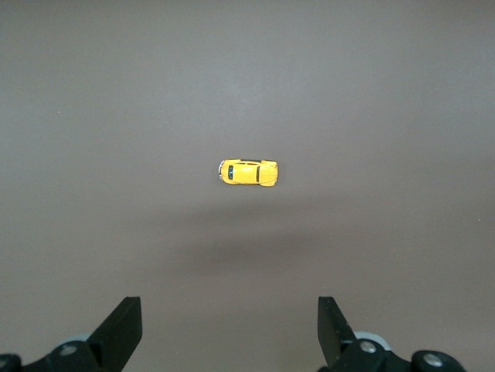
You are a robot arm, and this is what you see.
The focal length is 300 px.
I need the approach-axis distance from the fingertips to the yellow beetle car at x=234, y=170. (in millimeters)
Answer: 388 millimetres
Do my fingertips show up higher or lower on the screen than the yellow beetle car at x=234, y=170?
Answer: lower
